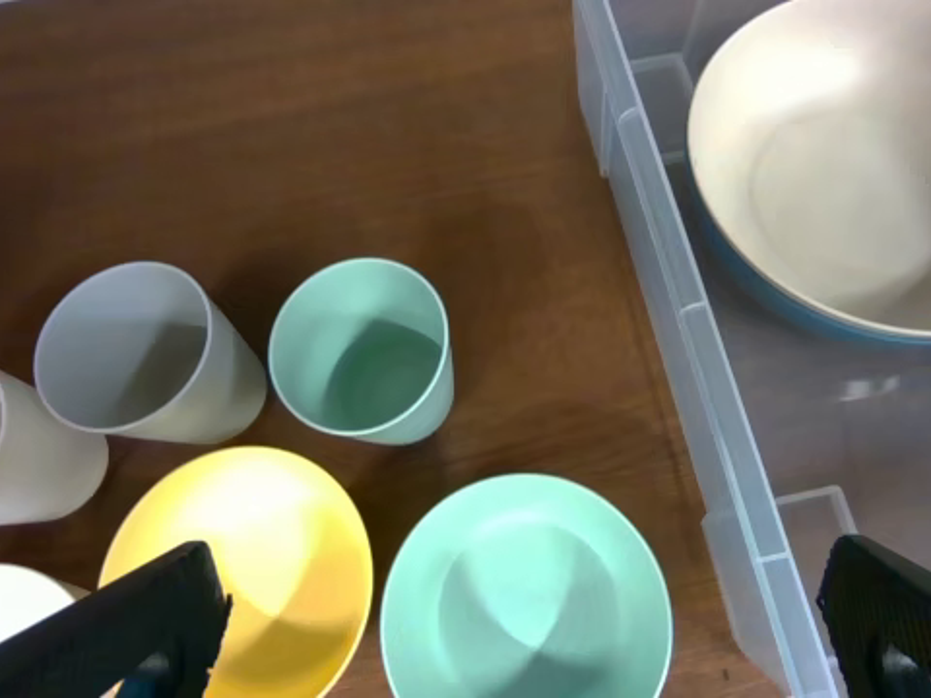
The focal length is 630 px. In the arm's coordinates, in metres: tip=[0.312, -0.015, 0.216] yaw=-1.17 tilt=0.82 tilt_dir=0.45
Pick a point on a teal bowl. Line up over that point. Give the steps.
Teal bowl: at (524, 607)
Where the gripper would land: (549, 582)
Gap right in the image ≈ -0.011 m
Gap up in the image ≈ -0.011 m
Image right, in the arm's axes = (cos(yaw), sin(yaw)) = (cos(-1.17), sin(-1.17)) = (0.390, -0.921)
Image up, in the arm's axes = (-sin(yaw), cos(yaw)) = (0.921, 0.390)
Move = gap right * image right + gap up * image up = -0.011 * (0.390, -0.921) + (-0.011) * (0.921, 0.390) = (-0.014, 0.006) m
Target = tip + move = (0.312, -0.015) + (-0.014, 0.006) = (0.298, -0.009) m
Length of the move = sqrt((-0.014)^2 + 0.006^2) = 0.015 m
Lined up before moving (within 0.02 m)? 0.015 < 0.02, so yes
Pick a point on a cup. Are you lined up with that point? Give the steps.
Cup: at (361, 369)
Where the gripper would land: (549, 582)
Gap right in the image ≈ -0.100 m
Gap up in the image ≈ 0.107 m
Image right, in the arm's axes = (cos(yaw), sin(yaw)) = (cos(-1.17), sin(-1.17)) = (0.390, -0.921)
Image up, in the arm's axes = (-sin(yaw), cos(yaw)) = (0.921, 0.390)
Move = gap right * image right + gap up * image up = -0.100 * (0.390, -0.921) + 0.107 * (0.921, 0.390) = (0.060, 0.134) m
Target = tip + move = (0.312, -0.015) + (0.060, 0.134) = (0.372, 0.119) m
Length of the move = sqrt(0.060^2 + 0.134^2) = 0.147 m
Lined up (within 0.02 m)? 0.147 >= 0.02, so no
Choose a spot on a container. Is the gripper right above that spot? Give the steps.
Container: at (813, 413)
Where the gripper would land: (549, 582)
Gap right in the image ≈ 0.139 m
Gap up in the image ≈ 0.084 m
Image right, in the arm's axes = (cos(yaw), sin(yaw)) = (cos(-1.17), sin(-1.17)) = (0.390, -0.921)
Image up, in the arm's axes = (-sin(yaw), cos(yaw)) = (0.921, 0.390)
Move = gap right * image right + gap up * image up = 0.139 * (0.390, -0.921) + 0.084 * (0.921, 0.390) = (0.132, -0.095) m
Target = tip + move = (0.312, -0.015) + (0.132, -0.095) = (0.444, -0.110) m
Length of the move = sqrt(0.132^2 + (-0.095)^2) = 0.163 m
Lined up (within 0.02 m)? 0.163 >= 0.02, so no
